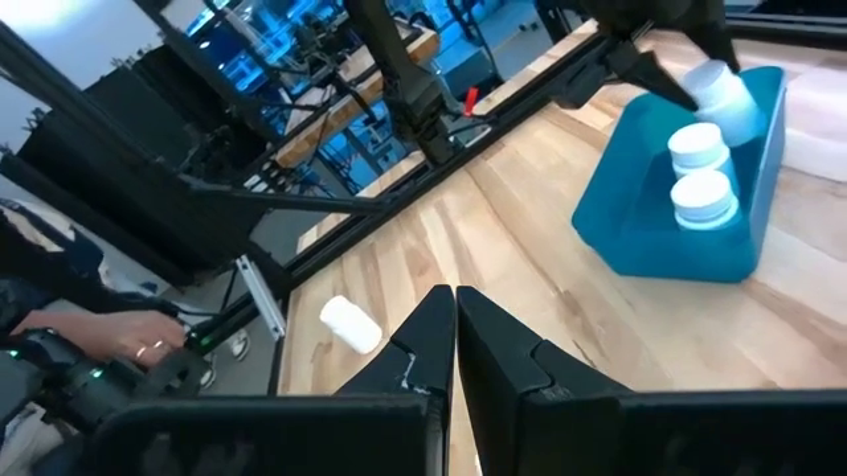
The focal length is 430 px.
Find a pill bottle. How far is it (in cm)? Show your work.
Pixel: (716, 86)
Edge pixels: (700, 66), (746, 142)
Size in the image = sqrt((746 - 700)**2 + (142 - 66)**2) = 89 px
True size ~ 7.3 cm
Distance from the camera = focal length * true size / size in the image = 430 * 7.3 / 89 = 35.3 cm
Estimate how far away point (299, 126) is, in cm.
178.0
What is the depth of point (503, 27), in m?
3.695
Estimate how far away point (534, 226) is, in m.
0.498
